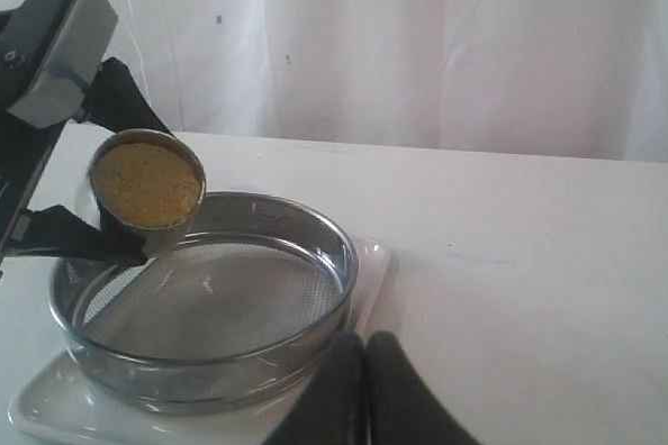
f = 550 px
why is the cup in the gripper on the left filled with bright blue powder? it's not blue, it's orangey-brown
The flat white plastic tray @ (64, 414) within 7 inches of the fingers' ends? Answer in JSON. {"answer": false}
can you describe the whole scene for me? a black and grey robot gripper on the left holds a small metal cup of orangey-brown stuff, tilted over a round metal sieve. the sieve sits on a white tray on a white table, with a pale sheet or curtain hanging behind. dark gripper fingertips poke in at the bottom of the view.
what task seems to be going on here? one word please sifting
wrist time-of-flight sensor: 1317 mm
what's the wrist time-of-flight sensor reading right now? the wrist time-of-flight sensor reads 1317 mm.
